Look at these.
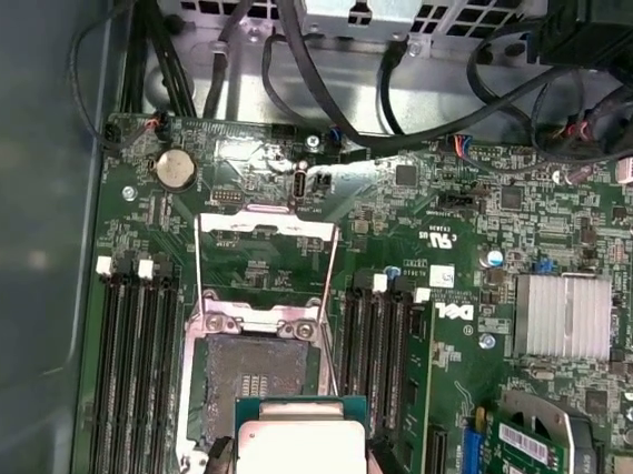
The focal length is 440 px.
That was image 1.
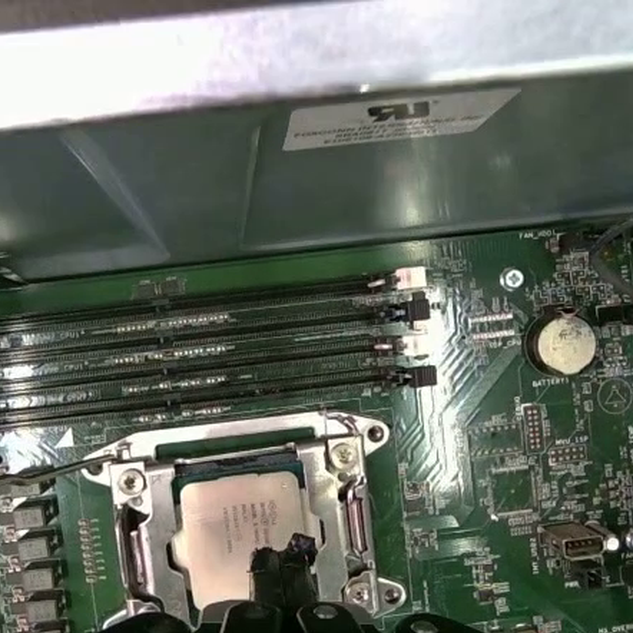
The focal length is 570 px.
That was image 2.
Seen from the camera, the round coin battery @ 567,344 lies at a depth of 19cm.
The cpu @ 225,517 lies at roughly 18cm from the camera.
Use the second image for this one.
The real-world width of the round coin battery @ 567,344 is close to 2cm.
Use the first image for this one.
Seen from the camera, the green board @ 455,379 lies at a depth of 23cm.
